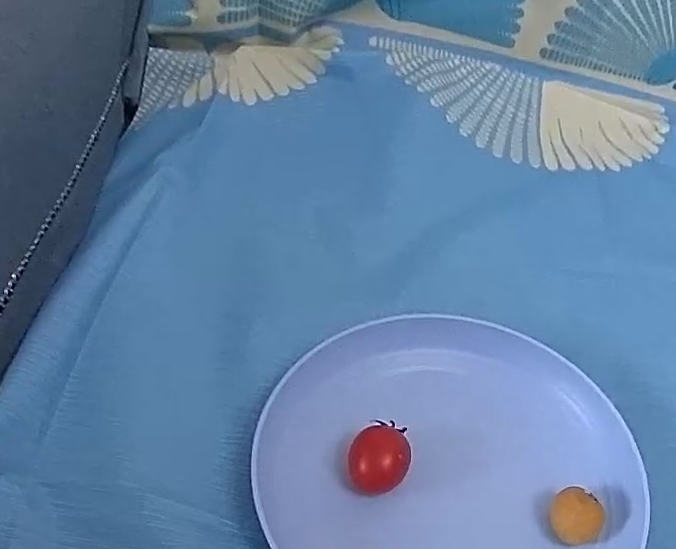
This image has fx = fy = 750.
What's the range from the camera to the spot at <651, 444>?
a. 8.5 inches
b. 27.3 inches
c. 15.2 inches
c

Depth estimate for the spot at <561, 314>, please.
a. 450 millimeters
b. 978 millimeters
a

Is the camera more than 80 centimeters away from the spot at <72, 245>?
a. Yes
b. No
b

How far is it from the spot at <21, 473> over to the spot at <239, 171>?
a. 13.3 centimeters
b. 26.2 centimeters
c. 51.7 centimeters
b

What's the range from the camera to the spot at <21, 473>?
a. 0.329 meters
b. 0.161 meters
a

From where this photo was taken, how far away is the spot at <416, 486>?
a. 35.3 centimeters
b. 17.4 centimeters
a

